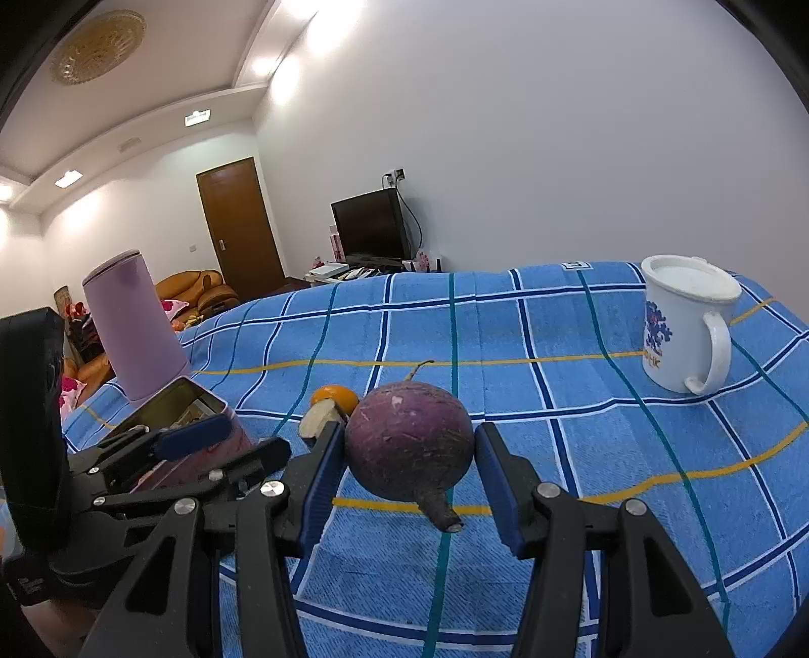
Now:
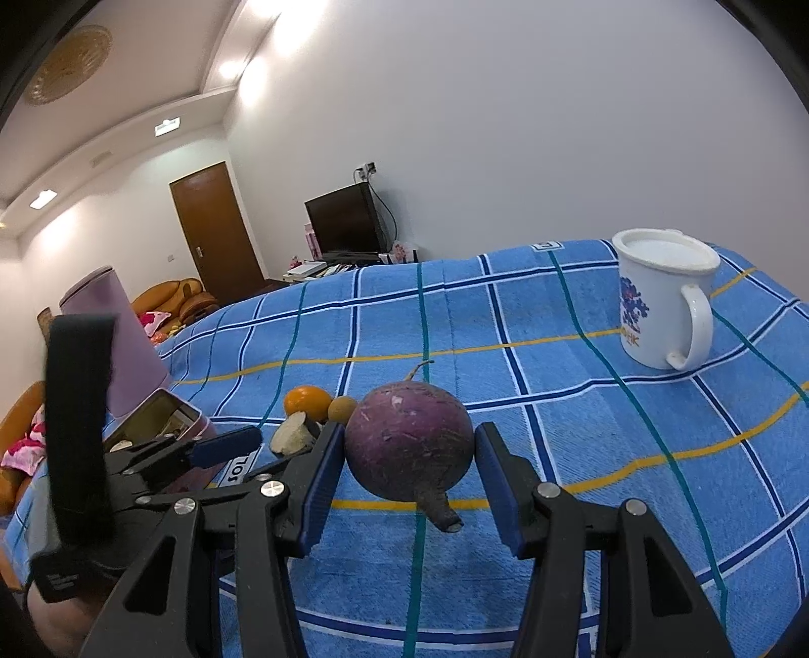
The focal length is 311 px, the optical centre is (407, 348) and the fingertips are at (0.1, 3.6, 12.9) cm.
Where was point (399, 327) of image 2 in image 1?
[428, 335]
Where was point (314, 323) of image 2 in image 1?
[343, 325]
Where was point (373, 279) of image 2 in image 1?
[405, 286]
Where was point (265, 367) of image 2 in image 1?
[291, 364]
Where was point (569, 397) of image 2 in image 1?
[592, 414]
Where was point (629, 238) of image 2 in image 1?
[657, 263]
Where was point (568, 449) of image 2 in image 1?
[589, 464]
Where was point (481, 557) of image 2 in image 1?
[503, 562]
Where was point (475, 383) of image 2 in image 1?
[502, 395]
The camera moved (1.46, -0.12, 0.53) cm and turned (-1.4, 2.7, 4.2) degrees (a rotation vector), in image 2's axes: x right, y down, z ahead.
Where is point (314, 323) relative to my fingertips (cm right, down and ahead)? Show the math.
Match in image 1: (343, 325)
Lens distortion: too large to triangulate
Depth ≈ 35.9 cm
Right of the camera ≈ -11.1 cm
Down from the camera ≈ -3.0 cm
Offset = (right, down, depth) - fingertips = (-11.1, -3.0, 35.9) - (0.1, 3.6, 12.9) = (-11.2, -6.6, 23.0) cm
Would closing now pinch that exact spot? no
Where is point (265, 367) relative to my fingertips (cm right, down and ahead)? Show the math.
Match in image 1: (291, 364)
Lens distortion: too large to triangulate
Depth ≈ 33.4 cm
Right of the camera ≈ -16.5 cm
Down from the camera ≈ 2.2 cm
Offset = (right, down, depth) - fingertips = (-16.5, 2.2, 33.4) - (0.1, 3.6, 12.9) = (-16.6, -1.4, 20.5) cm
Would closing now pinch that exact spot? no
